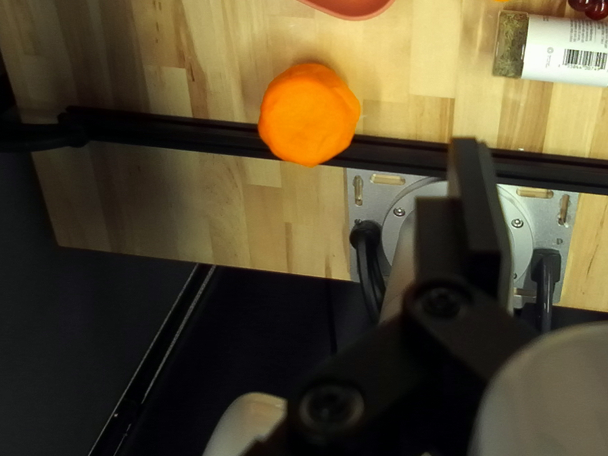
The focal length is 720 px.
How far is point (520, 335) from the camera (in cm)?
9.4
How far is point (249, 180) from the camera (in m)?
0.612
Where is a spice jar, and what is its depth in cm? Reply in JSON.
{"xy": [551, 49], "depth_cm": 46.2}
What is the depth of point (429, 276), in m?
0.109
